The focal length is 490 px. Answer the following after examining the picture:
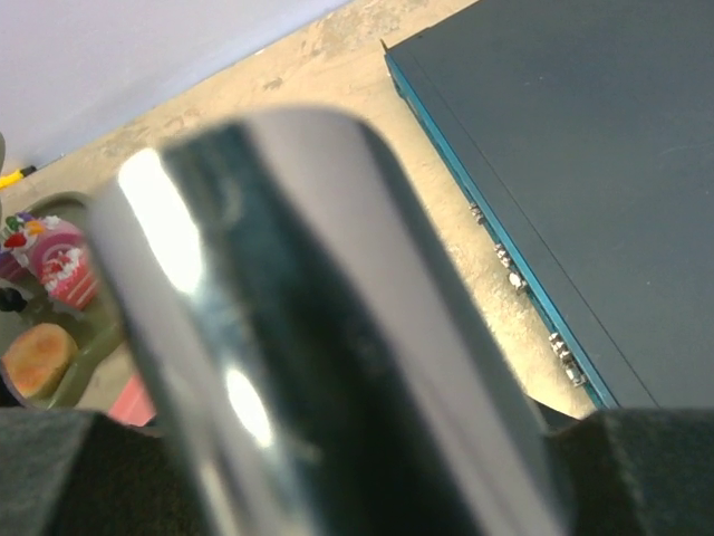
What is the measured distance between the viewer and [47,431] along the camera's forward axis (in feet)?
0.135

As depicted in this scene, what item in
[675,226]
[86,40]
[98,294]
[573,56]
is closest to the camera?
[675,226]

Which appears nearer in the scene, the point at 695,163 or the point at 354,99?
the point at 695,163

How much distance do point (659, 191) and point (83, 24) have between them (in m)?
0.588

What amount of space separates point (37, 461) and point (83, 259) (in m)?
0.480

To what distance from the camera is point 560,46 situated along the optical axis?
1.180ft

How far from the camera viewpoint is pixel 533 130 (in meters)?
0.334

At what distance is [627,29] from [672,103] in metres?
0.077

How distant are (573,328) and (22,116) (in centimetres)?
66.3

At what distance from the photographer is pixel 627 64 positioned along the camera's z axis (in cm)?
33.2

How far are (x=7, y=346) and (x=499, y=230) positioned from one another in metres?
0.481

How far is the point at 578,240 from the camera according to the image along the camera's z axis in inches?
11.29

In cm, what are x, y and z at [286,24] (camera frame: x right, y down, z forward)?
(-8.6, -29.5, 58.9)

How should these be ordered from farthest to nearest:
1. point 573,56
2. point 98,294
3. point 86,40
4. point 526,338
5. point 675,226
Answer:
point 86,40 → point 98,294 → point 573,56 → point 526,338 → point 675,226

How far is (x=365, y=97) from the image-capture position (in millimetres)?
471

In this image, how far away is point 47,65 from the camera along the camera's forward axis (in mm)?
560

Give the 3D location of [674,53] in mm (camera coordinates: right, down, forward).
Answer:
(215, -146, 323)

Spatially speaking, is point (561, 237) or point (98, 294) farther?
point (98, 294)

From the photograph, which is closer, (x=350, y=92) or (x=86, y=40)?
(x=350, y=92)

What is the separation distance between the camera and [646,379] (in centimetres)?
24.0

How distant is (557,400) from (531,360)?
0.094 feet

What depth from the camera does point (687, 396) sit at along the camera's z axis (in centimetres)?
23.1

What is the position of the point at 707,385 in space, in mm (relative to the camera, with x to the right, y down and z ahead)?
(172, 58, 230)
